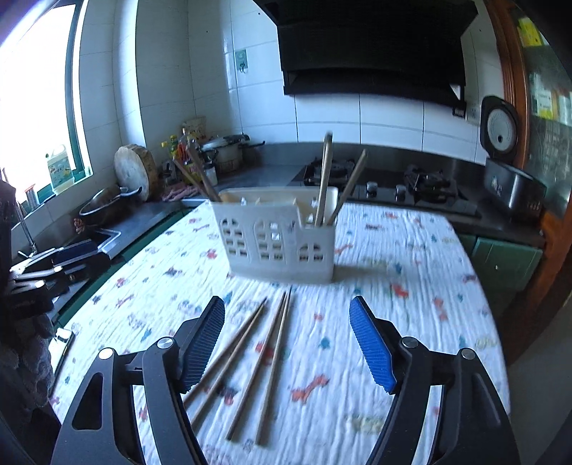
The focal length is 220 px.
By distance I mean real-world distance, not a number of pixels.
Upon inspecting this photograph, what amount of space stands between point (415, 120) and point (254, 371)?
45.88 inches

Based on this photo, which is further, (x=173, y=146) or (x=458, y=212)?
(x=173, y=146)

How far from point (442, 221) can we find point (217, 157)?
1021mm

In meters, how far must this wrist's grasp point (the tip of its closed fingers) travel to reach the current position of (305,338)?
0.17

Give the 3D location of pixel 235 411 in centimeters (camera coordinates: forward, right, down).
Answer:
(19.1, -5.6, 19.0)

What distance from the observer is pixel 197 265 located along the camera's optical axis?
1.428 feet

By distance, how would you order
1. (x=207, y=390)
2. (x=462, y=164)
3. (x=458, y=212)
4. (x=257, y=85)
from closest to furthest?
(x=207, y=390) < (x=458, y=212) < (x=462, y=164) < (x=257, y=85)

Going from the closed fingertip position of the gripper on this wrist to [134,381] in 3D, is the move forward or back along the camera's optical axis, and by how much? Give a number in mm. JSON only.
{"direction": "back", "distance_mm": 71}

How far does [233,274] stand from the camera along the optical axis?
1.317ft

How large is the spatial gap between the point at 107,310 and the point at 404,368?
49.1 cm

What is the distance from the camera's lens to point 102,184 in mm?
871

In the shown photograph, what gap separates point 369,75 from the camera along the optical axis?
2.406ft

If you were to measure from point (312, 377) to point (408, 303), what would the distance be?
190mm

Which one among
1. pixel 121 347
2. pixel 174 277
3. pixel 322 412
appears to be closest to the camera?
pixel 322 412

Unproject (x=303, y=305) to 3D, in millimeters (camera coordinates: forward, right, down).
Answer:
(326, 27, 94)

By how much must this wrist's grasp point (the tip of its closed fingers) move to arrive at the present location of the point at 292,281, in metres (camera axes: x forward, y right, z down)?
(0.235, 0.010, 0.026)

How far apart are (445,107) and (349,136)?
55.3 cm

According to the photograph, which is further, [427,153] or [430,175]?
[427,153]

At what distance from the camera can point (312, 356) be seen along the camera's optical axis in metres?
0.25

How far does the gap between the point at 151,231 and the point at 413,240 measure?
0.86 m

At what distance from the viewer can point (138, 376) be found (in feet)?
0.19

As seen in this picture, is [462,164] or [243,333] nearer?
[243,333]

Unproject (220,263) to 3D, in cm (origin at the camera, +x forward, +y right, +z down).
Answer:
(43.5, -13.2, 4.0)

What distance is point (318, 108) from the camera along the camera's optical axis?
95.4 centimetres

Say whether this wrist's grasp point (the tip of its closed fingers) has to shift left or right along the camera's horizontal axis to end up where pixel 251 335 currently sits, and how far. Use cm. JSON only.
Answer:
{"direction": "left", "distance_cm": 4.8}

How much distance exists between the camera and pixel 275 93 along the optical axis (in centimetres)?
96.6

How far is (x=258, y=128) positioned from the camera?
3.645ft
